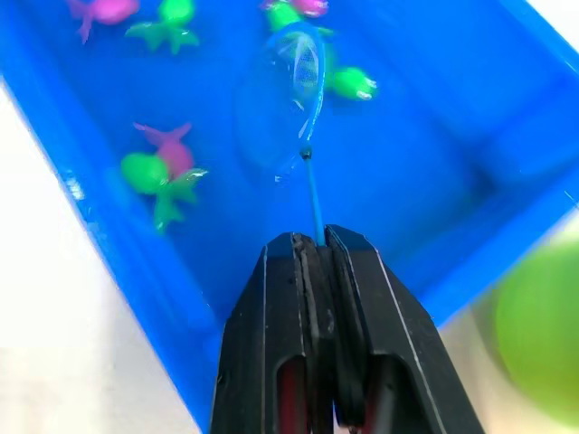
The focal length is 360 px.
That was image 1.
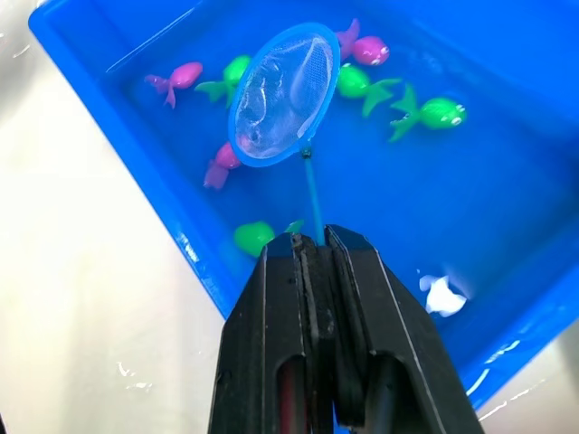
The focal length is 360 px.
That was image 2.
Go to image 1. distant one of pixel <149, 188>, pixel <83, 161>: pixel <149, 188>
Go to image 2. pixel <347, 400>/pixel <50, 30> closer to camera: pixel <347, 400>
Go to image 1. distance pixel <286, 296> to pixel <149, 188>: 10.8cm
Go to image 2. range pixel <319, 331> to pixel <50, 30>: 26.1cm
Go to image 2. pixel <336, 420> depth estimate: 6.2cm
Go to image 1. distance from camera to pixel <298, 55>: 16.3cm
